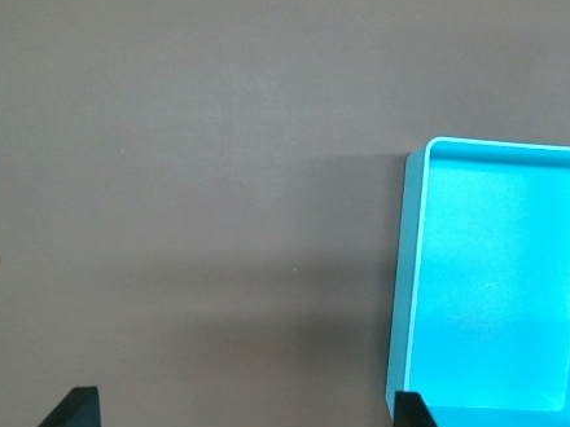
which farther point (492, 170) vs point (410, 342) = point (492, 170)
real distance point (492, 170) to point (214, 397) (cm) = 42.2
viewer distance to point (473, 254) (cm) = 58.4
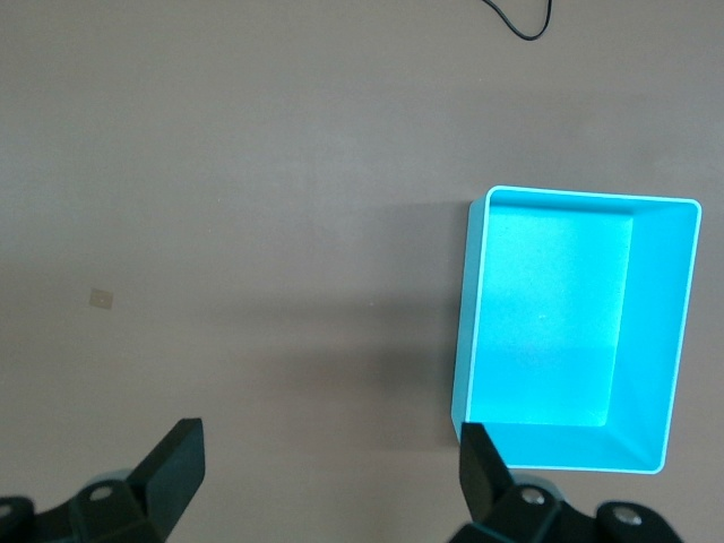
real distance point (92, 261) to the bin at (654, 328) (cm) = 71.0
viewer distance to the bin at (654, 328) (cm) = 52.4
